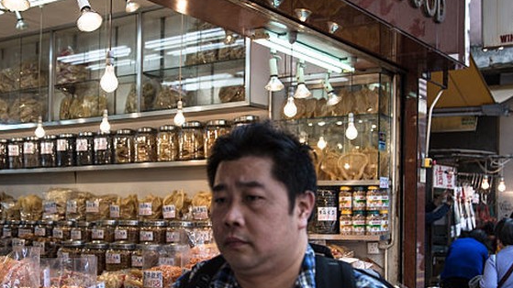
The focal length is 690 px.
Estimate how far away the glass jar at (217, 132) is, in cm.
786.3
